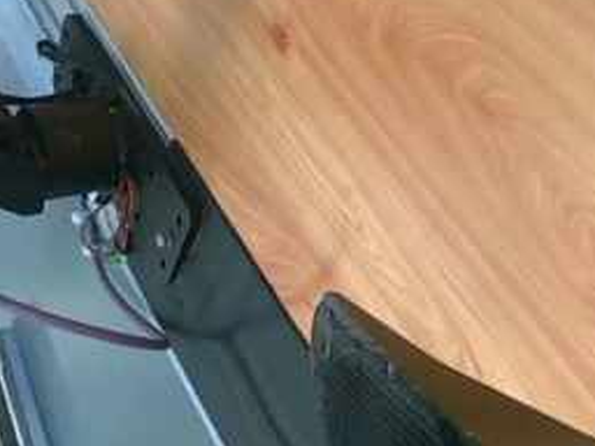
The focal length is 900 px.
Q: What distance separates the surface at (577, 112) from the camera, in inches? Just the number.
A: 12.4
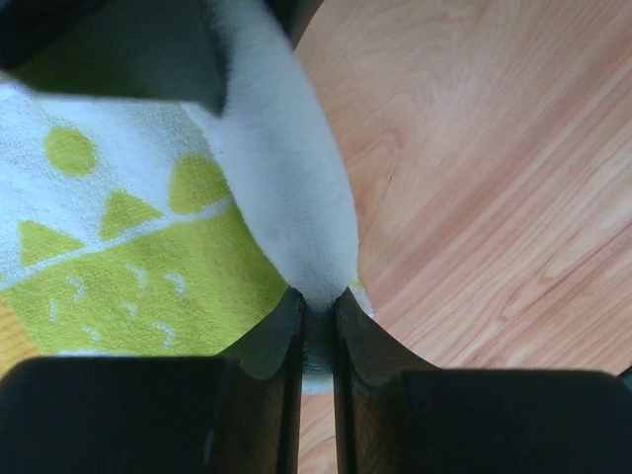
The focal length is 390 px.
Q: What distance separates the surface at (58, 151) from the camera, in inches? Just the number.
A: 4.9
